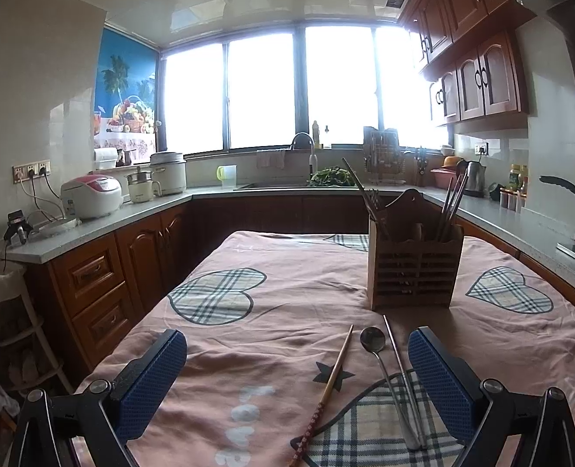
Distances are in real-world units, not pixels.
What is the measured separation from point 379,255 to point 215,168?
2.00 m

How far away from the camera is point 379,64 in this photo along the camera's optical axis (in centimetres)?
188.9

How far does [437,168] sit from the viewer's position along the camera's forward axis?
1.77 meters

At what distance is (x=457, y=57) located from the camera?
3.654 ft

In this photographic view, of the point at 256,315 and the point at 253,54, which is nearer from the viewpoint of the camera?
the point at 256,315

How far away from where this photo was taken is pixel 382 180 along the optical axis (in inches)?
70.91

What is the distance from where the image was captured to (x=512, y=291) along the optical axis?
0.38 meters

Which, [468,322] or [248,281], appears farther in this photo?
[248,281]

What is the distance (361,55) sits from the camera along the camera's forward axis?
1907 millimetres

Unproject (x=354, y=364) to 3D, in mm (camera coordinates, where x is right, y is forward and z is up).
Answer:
(77, 276, -149)

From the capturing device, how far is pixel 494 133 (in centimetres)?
127.7

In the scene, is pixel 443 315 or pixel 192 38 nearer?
pixel 443 315

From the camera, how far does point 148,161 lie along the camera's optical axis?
2.13 metres

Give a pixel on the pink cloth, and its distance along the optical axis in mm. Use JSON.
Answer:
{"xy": [265, 315], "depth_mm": 387}

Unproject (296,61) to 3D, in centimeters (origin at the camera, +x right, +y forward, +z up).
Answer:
(6.2, 198.8, 149.5)

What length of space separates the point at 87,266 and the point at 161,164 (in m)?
1.02

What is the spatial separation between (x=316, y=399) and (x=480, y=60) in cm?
160.3

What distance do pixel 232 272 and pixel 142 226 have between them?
2.817 feet
